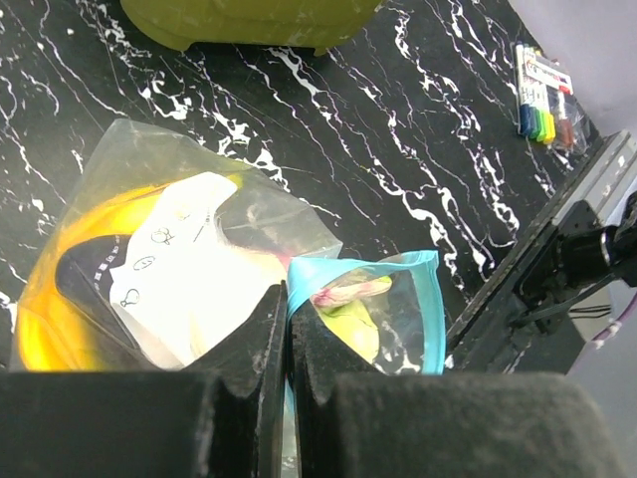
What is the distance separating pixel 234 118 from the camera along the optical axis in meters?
0.38

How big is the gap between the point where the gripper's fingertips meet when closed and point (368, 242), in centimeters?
27.4

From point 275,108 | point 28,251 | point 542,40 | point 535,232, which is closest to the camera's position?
point 28,251

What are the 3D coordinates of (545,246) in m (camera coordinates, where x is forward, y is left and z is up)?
(0.525, -0.270, -0.009)

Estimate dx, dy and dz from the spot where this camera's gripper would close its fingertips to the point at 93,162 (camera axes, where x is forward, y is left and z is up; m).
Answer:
(0.164, 0.159, 0.077)

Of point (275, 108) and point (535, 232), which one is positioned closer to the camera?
point (275, 108)

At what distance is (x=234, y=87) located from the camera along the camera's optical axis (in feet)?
1.27

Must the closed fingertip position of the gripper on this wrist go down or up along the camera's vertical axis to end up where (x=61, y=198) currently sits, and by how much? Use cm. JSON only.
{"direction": "up", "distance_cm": 4.9}

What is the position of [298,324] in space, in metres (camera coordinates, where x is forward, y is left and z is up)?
(0.107, 0.005, -0.021)

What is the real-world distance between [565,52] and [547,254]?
33.7 cm

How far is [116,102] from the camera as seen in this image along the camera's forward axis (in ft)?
1.10

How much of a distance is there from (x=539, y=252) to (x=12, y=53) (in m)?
0.56

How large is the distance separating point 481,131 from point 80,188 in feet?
1.47

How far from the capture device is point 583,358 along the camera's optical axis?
519mm

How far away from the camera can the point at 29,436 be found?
0.03 meters

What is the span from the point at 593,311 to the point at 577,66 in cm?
36.5

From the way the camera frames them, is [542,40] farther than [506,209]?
Yes

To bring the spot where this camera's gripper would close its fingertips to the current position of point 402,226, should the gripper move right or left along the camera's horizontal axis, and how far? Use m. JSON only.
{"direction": "right", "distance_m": 0.095}

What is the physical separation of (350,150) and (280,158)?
0.260 feet

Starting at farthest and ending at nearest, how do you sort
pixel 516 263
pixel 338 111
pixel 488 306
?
pixel 516 263 → pixel 488 306 → pixel 338 111

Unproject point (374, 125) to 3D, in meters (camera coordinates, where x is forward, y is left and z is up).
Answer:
(0.456, -0.058, 0.118)

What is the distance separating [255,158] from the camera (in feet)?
1.25

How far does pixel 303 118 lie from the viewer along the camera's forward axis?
0.41 m

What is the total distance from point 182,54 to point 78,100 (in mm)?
100

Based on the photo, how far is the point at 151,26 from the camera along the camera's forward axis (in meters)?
0.35

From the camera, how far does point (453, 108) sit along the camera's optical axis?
1.710 feet

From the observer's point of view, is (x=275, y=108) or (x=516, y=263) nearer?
(x=275, y=108)
